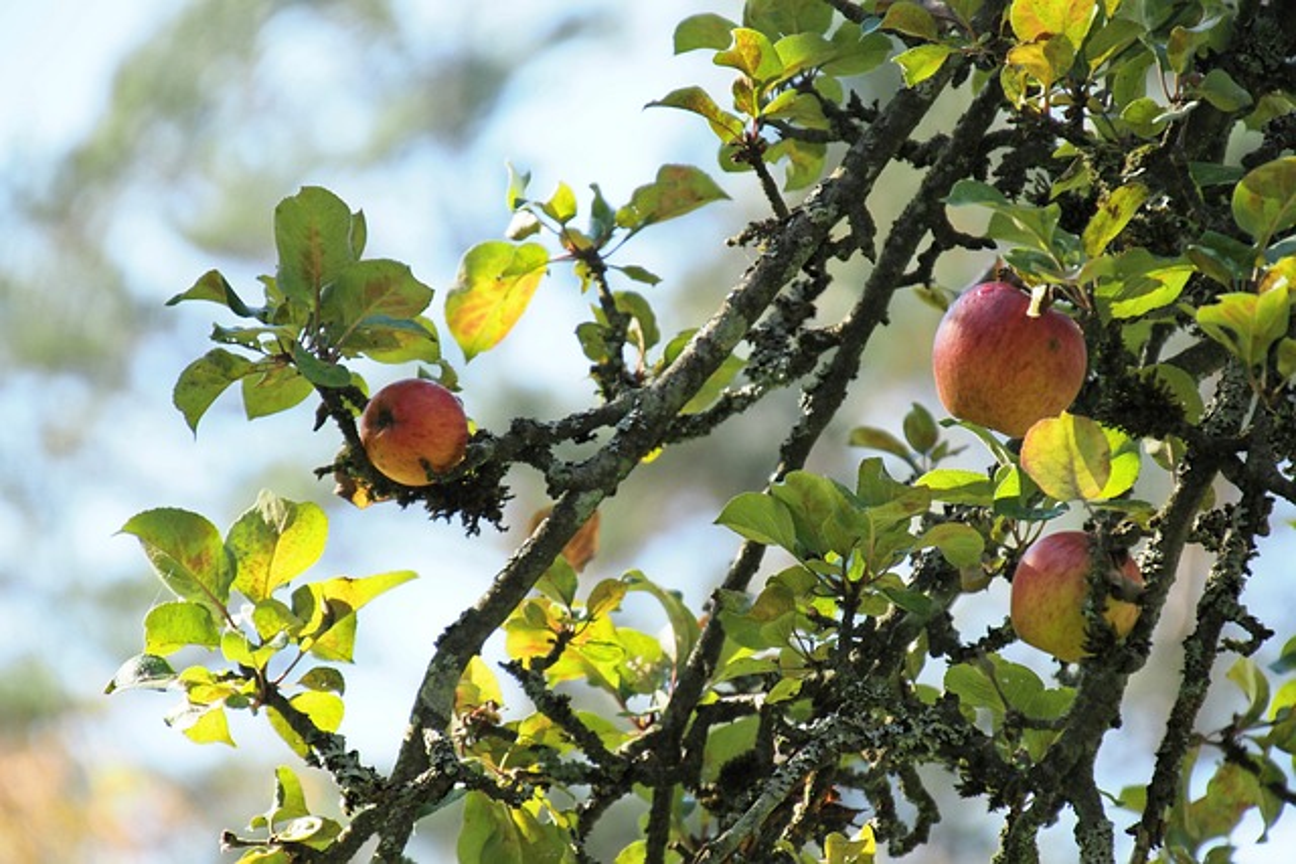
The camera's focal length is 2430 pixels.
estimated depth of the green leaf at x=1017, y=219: 0.95 metres.
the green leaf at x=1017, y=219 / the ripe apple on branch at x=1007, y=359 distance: 0.11 metres.
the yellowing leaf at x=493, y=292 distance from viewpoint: 1.20 metres.
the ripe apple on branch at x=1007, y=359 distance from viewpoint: 1.05 metres.
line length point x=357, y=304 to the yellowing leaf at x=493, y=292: 0.18 metres.
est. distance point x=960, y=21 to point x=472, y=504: 0.31 metres.
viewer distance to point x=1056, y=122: 1.06 metres.
